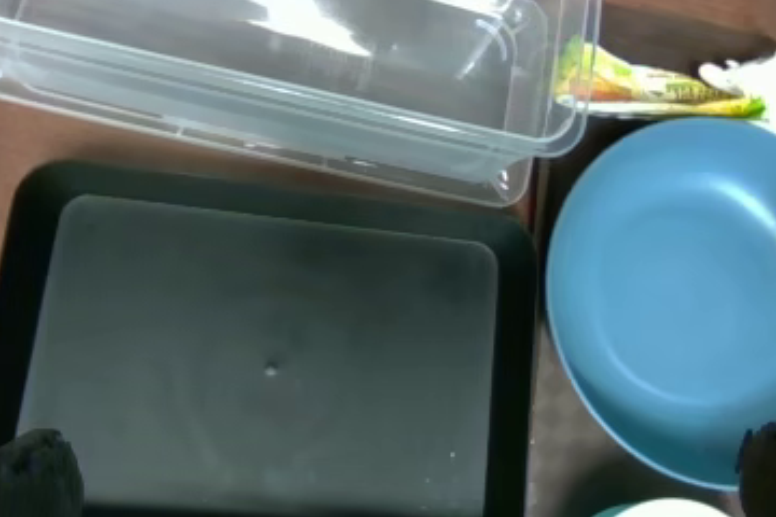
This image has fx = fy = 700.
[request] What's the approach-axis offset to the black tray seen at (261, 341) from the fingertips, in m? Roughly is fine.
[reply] 0.24 m or so.
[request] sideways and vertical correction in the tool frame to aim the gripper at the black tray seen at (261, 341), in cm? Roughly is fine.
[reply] The gripper should go 8 cm left and 16 cm down.
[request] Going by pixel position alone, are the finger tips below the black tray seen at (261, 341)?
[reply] Yes.
